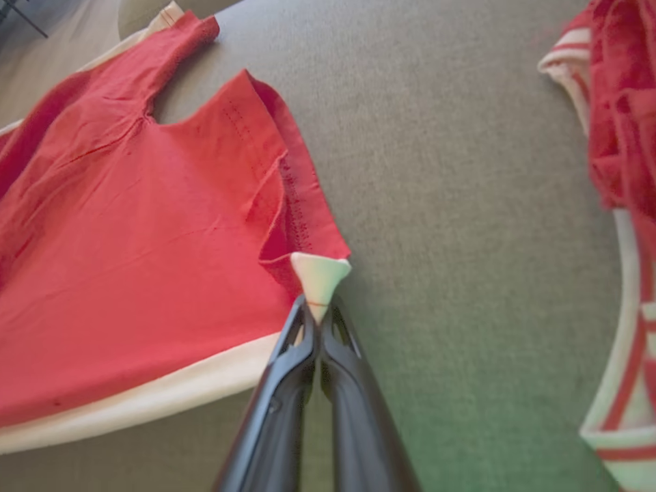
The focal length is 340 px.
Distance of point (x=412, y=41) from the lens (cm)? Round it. Its depth is about 18 centimetres.
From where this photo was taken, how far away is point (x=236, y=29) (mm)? 259 millimetres from the camera.
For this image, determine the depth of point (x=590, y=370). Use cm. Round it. 10 centimetres from the camera.
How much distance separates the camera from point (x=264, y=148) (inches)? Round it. It's 7 inches away.
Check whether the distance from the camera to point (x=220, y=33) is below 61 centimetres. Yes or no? Yes
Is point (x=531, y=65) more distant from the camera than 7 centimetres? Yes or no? Yes
